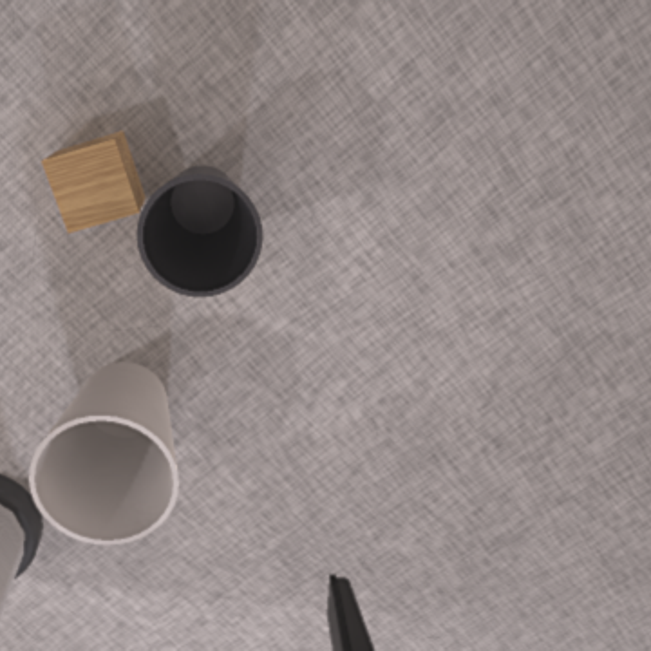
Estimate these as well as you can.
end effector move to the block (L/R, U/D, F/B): Left: 5.8 centimeters; up: 1.3 centimeters; forward: 31.7 centimeters
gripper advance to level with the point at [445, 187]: 36.5 centimeters
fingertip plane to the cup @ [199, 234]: 35.6 centimeters
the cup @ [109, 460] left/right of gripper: Left
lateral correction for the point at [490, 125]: Right: 17.9 centimeters
